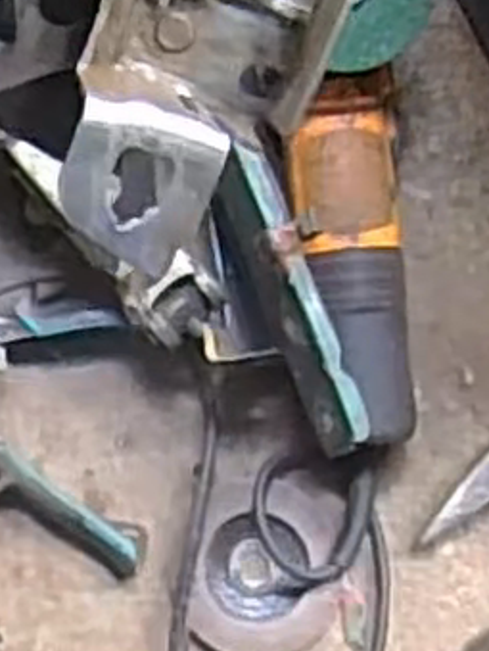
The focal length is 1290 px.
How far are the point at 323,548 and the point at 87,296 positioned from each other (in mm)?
187

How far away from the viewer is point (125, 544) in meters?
0.704

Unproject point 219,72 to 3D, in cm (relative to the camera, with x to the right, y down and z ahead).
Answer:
(-0.5, -5.2, 26.3)

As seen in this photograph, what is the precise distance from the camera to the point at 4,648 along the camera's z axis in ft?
2.324

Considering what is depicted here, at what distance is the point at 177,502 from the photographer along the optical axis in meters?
0.727

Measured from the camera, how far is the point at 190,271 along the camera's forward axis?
67.5cm

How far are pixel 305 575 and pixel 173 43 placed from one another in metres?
0.496

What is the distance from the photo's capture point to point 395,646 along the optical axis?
28.73 inches

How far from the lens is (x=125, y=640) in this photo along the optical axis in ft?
2.341

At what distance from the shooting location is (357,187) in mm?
700

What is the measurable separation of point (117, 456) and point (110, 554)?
5.4 centimetres

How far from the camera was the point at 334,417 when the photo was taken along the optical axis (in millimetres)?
639

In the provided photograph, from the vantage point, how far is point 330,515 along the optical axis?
0.725 meters

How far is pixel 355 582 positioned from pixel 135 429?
0.476ft

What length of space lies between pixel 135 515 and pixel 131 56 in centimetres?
49.7

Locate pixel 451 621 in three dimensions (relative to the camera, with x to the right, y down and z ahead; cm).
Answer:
(11.0, 15.7, 73.4)

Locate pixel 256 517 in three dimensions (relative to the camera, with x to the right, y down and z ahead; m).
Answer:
(0.005, 0.101, 0.710)

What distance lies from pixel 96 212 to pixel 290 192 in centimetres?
46.7
